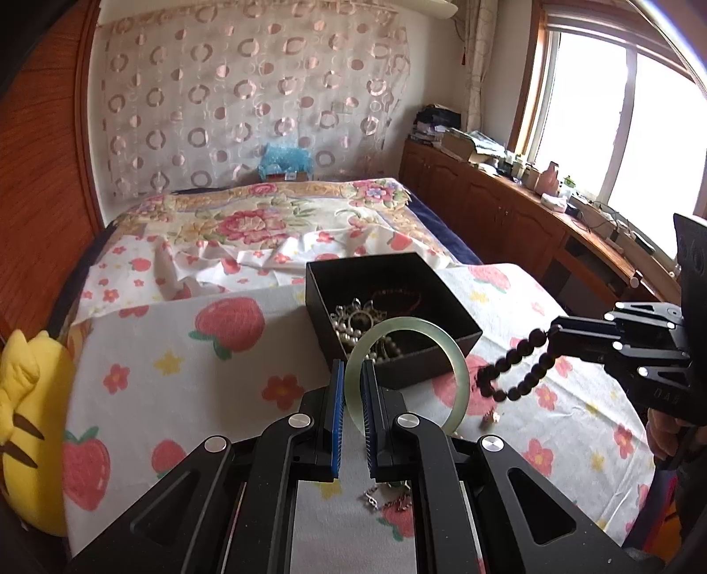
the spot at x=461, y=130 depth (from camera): 167.4 cm.
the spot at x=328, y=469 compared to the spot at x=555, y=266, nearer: The spot at x=328, y=469.
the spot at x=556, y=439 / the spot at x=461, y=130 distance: 216.6 cm.
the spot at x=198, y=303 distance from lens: 27.2 cm.
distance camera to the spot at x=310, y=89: 144.7 cm.
